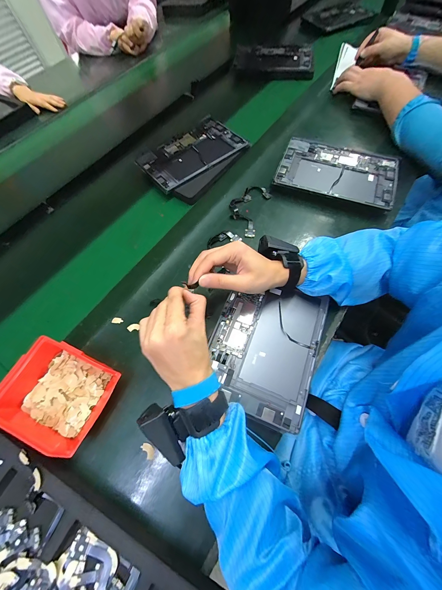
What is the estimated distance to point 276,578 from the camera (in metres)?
0.228

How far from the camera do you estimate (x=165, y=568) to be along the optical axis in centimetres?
26.3

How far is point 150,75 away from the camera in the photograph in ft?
3.136

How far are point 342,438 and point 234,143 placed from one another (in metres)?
0.673

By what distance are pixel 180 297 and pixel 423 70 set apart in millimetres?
856

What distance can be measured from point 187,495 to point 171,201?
527mm

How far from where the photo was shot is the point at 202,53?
1.126 meters

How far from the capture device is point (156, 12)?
3.139 ft

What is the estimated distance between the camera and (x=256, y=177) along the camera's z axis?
0.538 meters

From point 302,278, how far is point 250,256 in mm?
103

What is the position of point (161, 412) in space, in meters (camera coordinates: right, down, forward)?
(-0.072, 0.142, 0.277)

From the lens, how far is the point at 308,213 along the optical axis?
0.501 meters

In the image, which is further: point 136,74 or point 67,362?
point 136,74

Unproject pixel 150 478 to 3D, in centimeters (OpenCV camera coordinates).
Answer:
(-10.0, 26.1, 32.5)

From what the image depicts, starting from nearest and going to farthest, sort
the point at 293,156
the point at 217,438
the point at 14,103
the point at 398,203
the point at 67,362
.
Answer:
the point at 217,438 → the point at 67,362 → the point at 293,156 → the point at 398,203 → the point at 14,103

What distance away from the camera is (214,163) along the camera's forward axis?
566 mm

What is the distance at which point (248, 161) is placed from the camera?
564 mm

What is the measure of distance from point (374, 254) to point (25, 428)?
56.2 cm

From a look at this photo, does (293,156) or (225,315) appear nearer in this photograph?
(225,315)

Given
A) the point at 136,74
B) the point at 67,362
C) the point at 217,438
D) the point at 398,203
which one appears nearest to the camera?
the point at 217,438

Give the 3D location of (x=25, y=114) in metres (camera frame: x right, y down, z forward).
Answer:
(-0.626, -0.580, 0.733)

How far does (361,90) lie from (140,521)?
0.993 meters

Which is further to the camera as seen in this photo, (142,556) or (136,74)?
(136,74)
